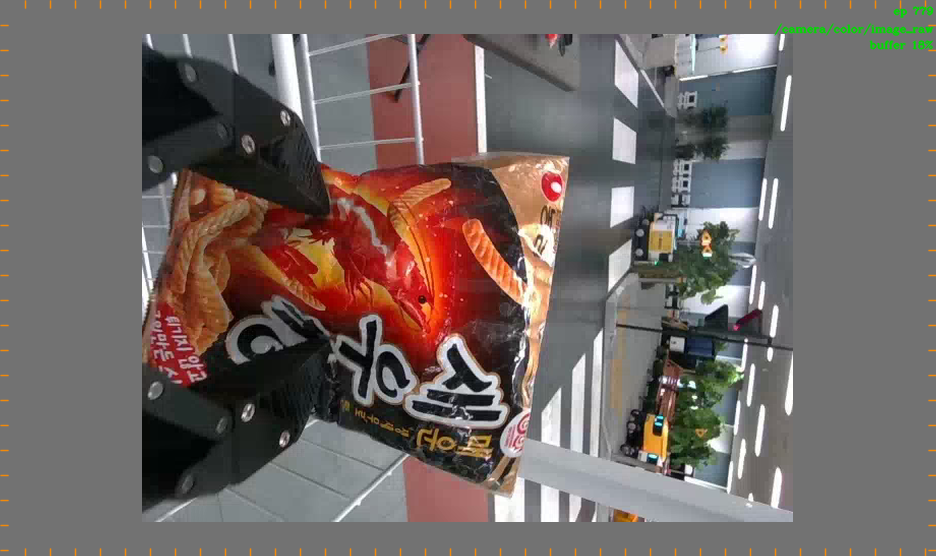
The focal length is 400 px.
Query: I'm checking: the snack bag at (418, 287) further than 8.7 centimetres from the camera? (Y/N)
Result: Y.
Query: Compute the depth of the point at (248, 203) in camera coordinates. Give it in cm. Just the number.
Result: 16.5
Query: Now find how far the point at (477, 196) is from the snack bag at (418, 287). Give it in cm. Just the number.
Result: 4.5
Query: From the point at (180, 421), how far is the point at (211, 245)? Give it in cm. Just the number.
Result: 9.2
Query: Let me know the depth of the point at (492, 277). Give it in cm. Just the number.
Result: 16.9
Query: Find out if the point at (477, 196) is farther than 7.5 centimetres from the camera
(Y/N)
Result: Y.
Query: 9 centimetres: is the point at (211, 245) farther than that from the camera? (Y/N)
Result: Y.
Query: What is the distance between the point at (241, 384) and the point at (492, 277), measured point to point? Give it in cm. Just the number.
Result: 9.8
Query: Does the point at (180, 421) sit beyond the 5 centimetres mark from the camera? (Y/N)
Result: Y.
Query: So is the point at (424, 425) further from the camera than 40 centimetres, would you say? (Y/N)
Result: N.
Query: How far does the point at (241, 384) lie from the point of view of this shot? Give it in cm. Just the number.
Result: 12.5
